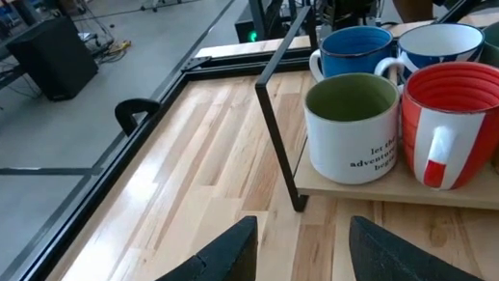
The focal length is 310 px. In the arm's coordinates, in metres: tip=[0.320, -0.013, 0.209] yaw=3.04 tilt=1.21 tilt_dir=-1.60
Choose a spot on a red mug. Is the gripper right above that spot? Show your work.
Red mug: at (456, 122)
Spot straight below the gripper: below the image
Offset right in the image ≈ 0.120 m
Offset up in the image ≈ 0.146 m
Image right, in the arm's axes = (cos(yaw), sin(yaw)) = (cos(3.04), sin(3.04)) = (-0.995, 0.101)
Image up, in the arm's axes = (-sin(yaw), cos(yaw)) = (-0.101, -0.995)
Move = offset right × image right + offset up × image up = 0.120 × (-0.995, 0.101) + 0.146 × (-0.101, -0.995) = (-0.134, -0.133) m
Goal = tip + move = (0.320, -0.013) + (-0.134, -0.133) = (0.186, -0.146) m
Length of the move = √((-0.134)² + (-0.133)²) = 0.189 m
Lined up (within 0.02 m)? 0.189 ≥ 0.02, so no
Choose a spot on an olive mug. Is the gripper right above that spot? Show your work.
Olive mug: at (352, 126)
Spot straight below the gripper: below the image
Offset right in the image ≈ 0.042 m
Offset up in the image ≈ 0.180 m
Image right, in the arm's axes = (cos(yaw), sin(yaw)) = (cos(3.04), sin(3.04)) = (-0.995, 0.101)
Image up, in the arm's axes = (-sin(yaw), cos(yaw)) = (-0.101, -0.995)
Move = offset right × image right + offset up × image up = 0.042 × (-0.995, 0.101) + 0.180 × (-0.101, -0.995) = (-0.060, -0.175) m
Goal = tip + move = (0.320, -0.013) + (-0.060, -0.175) = (0.260, -0.188) m
Length of the move = √((-0.060)² + (-0.175)²) = 0.185 m
Lined up (within 0.02 m)? 0.185 ≥ 0.02, so no
